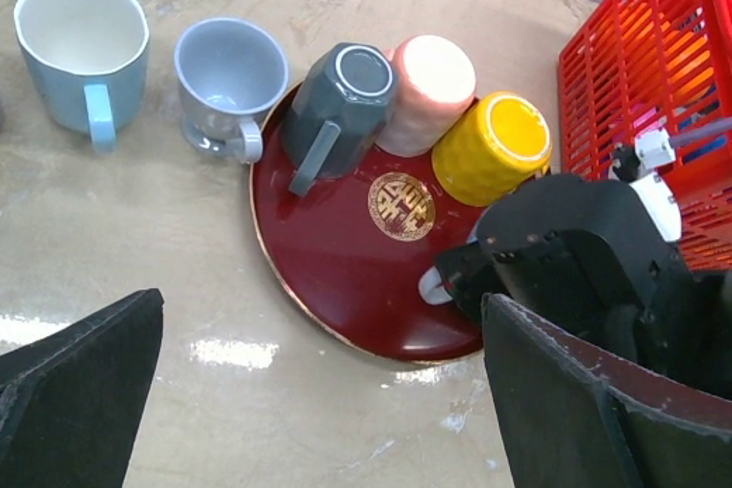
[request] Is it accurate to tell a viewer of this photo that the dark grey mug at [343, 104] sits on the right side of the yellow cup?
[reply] no
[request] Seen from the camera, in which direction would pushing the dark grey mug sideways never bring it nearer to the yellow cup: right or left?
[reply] left
